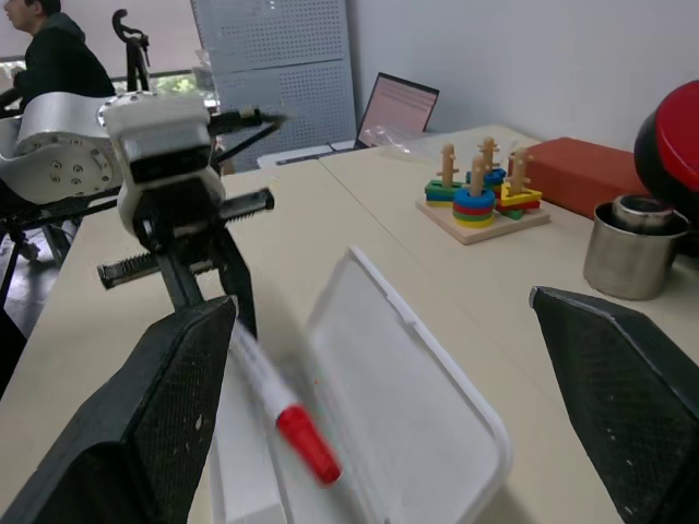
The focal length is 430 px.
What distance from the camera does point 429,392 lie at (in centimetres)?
23.9

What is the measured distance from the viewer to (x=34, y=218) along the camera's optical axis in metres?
0.307

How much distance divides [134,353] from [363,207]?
58.1 centimetres

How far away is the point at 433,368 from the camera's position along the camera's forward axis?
239 millimetres

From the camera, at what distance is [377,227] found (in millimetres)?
583

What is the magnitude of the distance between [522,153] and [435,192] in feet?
0.401

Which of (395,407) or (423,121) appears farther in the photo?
(423,121)

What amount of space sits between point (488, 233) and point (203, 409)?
0.497 meters

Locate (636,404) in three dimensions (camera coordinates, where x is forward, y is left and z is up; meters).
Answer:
(0.067, -0.046, -0.022)

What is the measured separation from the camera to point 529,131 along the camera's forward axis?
34.69 inches

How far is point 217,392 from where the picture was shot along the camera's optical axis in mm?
89

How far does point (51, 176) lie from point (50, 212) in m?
0.034

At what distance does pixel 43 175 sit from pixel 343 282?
22.2cm

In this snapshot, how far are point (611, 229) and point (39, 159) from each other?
0.471m

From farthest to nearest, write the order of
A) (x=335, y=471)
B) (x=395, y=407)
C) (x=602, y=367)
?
(x=395, y=407) > (x=335, y=471) > (x=602, y=367)

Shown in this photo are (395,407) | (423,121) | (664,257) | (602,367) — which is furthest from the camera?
(423,121)

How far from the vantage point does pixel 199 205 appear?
0.245 metres

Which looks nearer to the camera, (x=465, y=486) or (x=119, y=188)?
(x=465, y=486)

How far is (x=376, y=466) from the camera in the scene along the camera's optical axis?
0.269m

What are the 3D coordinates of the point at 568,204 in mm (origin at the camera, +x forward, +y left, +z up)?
(590, -312, 82)

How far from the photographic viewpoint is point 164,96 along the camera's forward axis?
8.08 inches

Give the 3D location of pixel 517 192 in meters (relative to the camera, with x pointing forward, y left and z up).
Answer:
(0.552, -0.224, 0.092)

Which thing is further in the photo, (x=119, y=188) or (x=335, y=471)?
(x=119, y=188)
